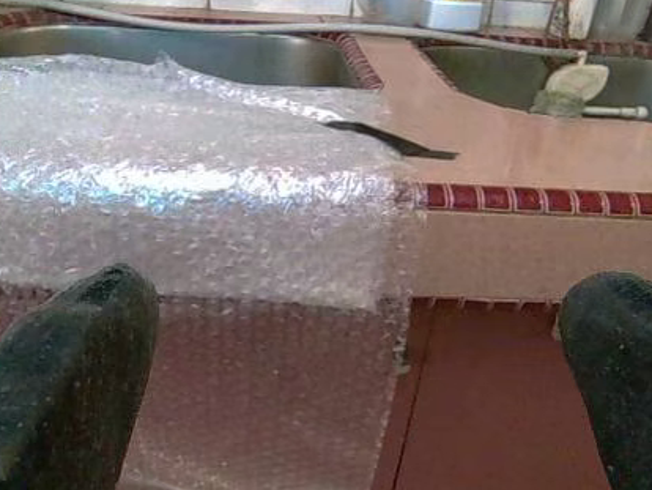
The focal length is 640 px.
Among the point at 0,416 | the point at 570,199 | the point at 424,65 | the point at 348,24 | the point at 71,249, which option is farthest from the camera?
the point at 348,24

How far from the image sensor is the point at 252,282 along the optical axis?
0.361 metres

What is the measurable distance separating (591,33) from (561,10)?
0.166ft

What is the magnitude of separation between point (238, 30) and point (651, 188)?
0.526m

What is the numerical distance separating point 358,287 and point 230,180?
97 millimetres

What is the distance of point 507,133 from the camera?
0.484 meters

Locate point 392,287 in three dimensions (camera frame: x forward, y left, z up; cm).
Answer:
(38.2, -3.9, -2.6)

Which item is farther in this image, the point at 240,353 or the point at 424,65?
the point at 424,65

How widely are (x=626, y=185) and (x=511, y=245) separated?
0.293 feet

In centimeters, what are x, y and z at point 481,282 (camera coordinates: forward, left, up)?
(40.4, -9.7, -2.4)

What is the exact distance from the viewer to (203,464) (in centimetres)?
47.3

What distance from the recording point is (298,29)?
769 mm

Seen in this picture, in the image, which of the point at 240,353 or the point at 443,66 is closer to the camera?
the point at 240,353

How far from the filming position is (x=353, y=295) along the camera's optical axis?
0.378m

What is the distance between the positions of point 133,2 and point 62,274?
0.595 metres

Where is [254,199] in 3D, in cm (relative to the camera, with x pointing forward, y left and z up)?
(35.4, 4.0, 2.5)

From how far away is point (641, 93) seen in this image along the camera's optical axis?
83.9cm

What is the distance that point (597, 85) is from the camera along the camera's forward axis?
2.706ft

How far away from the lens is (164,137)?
371 millimetres

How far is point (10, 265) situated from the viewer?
0.341 metres

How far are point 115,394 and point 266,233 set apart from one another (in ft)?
0.904

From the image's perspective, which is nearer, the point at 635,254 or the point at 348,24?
the point at 635,254

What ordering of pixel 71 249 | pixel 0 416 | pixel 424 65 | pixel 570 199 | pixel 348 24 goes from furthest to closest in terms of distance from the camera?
pixel 348 24 → pixel 424 65 → pixel 570 199 → pixel 71 249 → pixel 0 416
